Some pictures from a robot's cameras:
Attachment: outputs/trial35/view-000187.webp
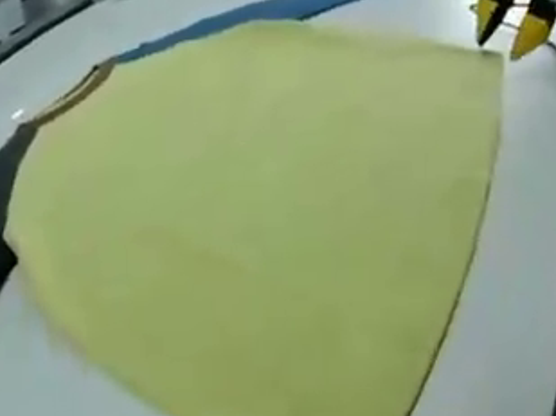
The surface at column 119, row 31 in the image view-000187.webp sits 558mm from the camera.
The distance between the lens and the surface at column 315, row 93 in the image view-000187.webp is 276mm.
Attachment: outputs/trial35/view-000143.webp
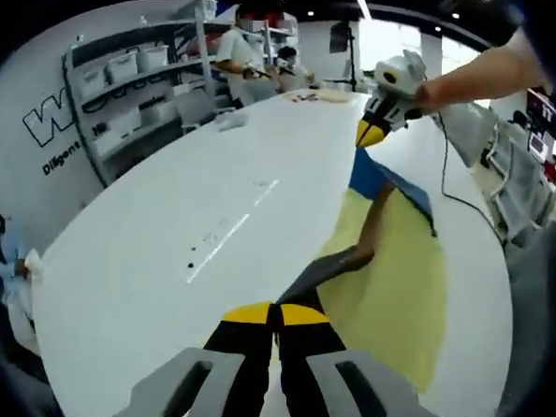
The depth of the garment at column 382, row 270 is 237mm.
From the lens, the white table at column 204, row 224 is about 354mm away.
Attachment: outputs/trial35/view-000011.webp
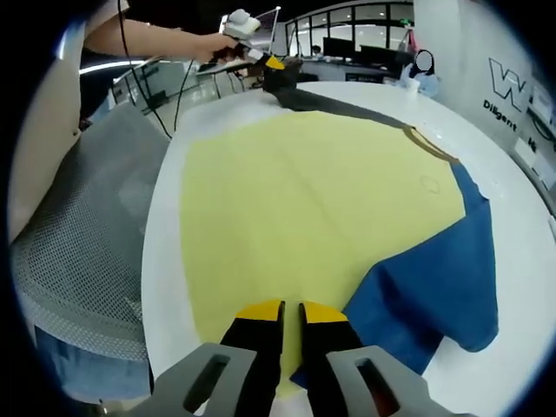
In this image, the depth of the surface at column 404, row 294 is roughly 99mm.
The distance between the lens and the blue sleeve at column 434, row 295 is 90mm.
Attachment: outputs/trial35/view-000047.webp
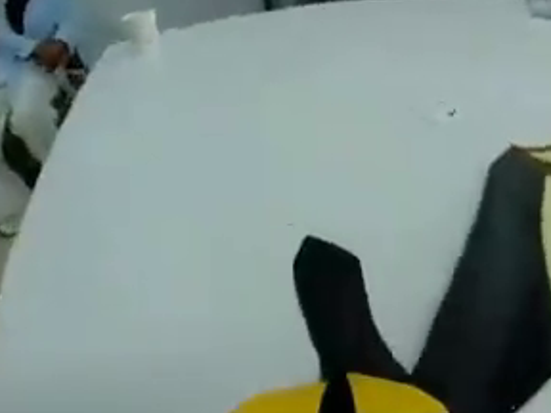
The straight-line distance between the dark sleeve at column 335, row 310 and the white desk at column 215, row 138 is 258mm.
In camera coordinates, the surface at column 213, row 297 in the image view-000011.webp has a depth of 128mm.
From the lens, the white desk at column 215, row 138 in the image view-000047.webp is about 440mm away.
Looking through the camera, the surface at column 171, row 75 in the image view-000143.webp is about 1987mm away.
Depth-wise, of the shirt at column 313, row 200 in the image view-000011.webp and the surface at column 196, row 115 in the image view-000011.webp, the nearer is the shirt at column 313, row 200 in the image view-000011.webp.
